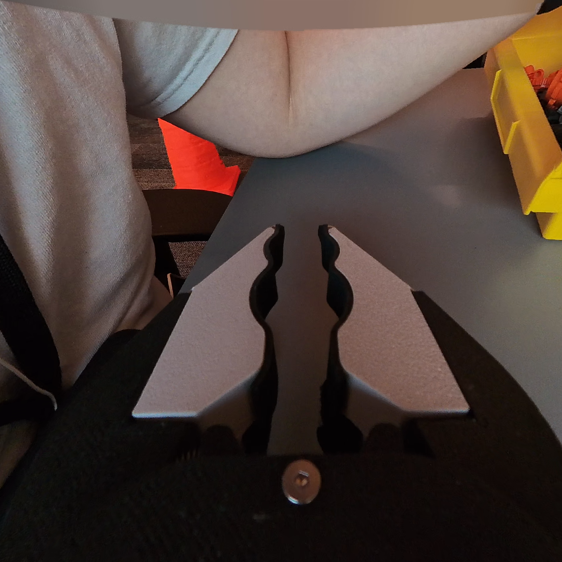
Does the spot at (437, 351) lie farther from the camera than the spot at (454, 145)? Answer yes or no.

no

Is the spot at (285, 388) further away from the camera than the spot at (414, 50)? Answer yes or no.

no

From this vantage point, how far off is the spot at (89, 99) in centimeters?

17.5 cm.

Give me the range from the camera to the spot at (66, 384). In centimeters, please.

That's 20.1 cm.

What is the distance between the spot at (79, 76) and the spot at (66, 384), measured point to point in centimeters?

Just about 16.8 cm.

